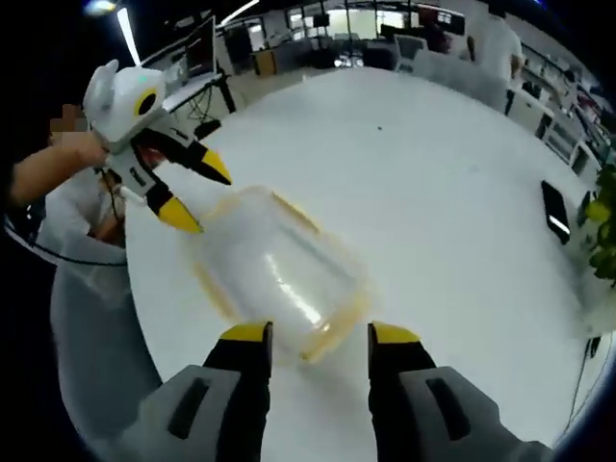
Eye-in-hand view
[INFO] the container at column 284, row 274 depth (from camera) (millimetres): 233
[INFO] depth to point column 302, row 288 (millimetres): 221
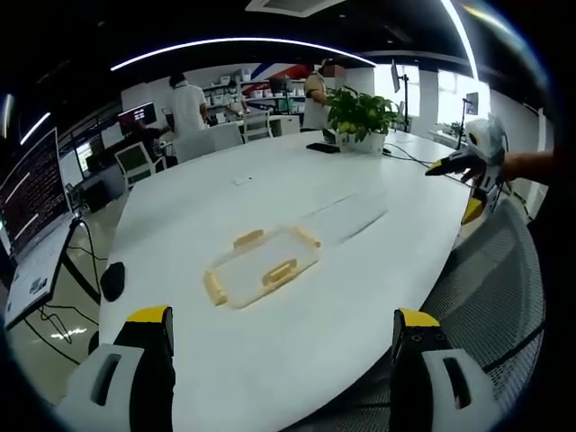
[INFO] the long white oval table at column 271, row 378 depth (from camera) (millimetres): 165
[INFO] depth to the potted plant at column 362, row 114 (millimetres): 704
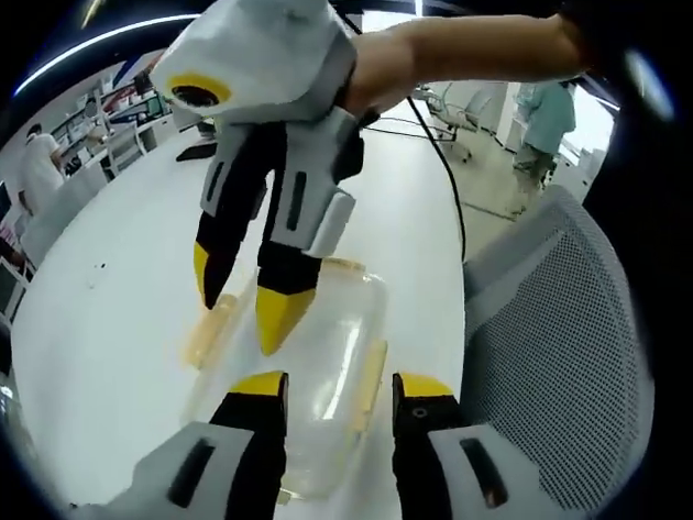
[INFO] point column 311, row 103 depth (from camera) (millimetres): 81
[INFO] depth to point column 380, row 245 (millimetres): 306
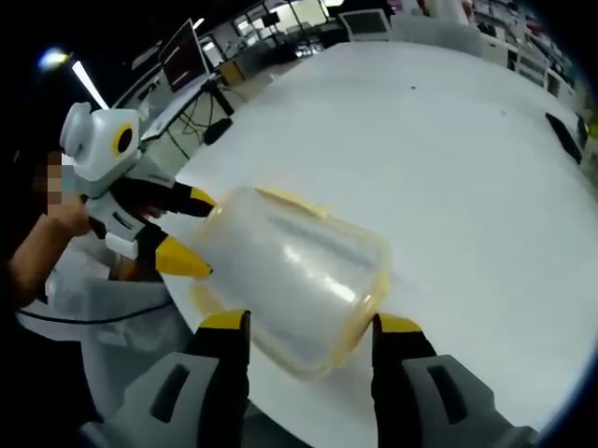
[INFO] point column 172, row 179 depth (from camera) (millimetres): 172
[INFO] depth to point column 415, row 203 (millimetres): 194
